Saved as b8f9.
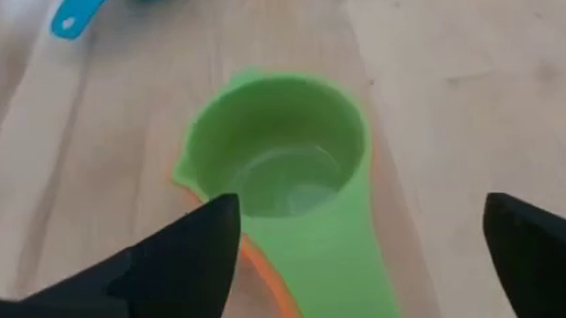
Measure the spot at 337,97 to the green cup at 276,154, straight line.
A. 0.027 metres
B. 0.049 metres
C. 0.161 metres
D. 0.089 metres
B

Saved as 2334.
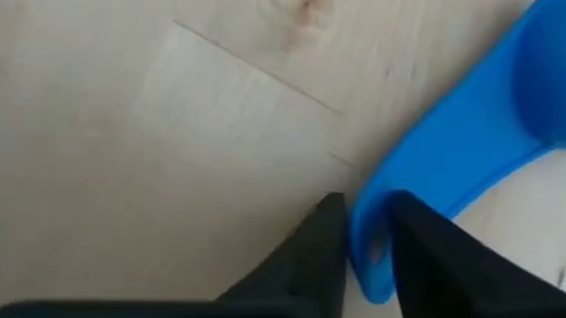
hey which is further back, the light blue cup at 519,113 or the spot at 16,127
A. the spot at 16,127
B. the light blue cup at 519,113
B

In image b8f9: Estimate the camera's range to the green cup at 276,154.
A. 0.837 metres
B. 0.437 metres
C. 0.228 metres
C

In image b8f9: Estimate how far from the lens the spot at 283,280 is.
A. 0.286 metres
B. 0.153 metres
B

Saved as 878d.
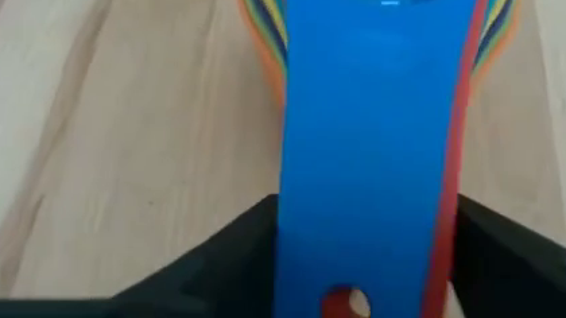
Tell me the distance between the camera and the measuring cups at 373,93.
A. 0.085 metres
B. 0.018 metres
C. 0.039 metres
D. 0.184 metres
A

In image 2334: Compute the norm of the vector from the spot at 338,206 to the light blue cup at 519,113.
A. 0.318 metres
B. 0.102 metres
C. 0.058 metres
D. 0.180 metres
C

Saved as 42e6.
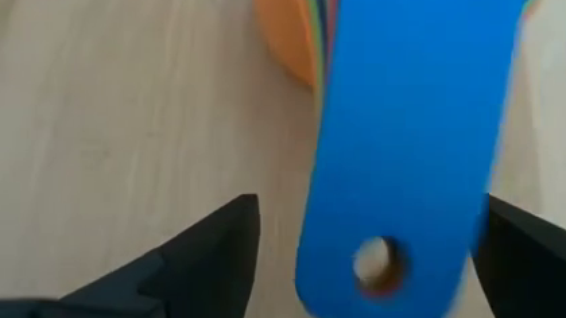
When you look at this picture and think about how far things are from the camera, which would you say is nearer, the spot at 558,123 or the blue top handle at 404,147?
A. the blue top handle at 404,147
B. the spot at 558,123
A

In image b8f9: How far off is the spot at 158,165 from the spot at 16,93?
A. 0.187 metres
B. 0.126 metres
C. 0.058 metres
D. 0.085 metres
B

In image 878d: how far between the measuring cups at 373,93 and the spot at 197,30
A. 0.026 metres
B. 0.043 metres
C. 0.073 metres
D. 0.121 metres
D

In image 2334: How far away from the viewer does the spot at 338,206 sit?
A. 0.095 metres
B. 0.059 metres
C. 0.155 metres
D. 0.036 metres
A

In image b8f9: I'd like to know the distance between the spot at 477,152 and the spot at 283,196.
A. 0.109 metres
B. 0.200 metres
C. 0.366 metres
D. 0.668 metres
A

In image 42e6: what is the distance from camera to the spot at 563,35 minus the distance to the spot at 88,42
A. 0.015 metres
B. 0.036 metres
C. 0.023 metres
B

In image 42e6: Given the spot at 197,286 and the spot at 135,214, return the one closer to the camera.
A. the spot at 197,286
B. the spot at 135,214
A

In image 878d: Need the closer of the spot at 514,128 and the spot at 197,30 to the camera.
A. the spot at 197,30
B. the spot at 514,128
B

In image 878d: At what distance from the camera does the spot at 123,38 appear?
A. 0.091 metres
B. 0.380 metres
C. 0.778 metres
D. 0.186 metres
D

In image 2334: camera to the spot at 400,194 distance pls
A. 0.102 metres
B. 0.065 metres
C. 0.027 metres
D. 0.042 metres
A

